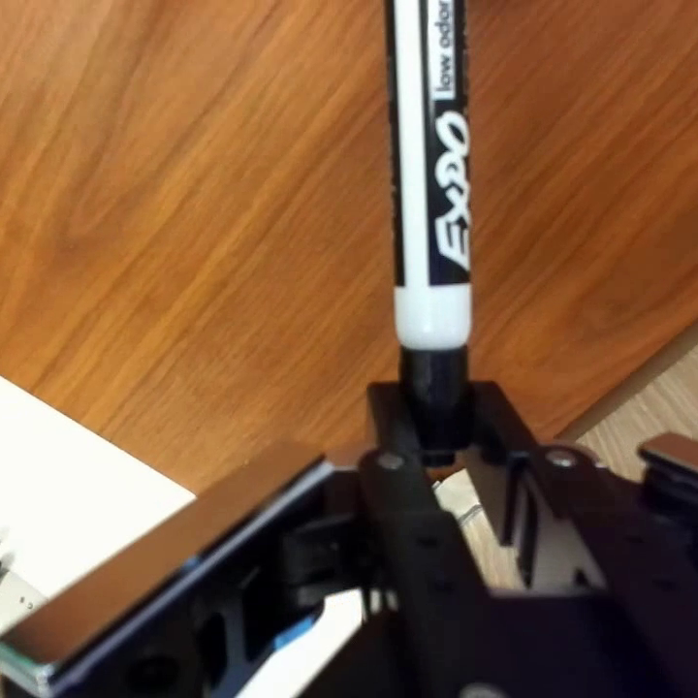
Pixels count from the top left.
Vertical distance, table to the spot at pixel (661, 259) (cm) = 0.0
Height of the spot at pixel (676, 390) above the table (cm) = 1.5
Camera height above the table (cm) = 25.7
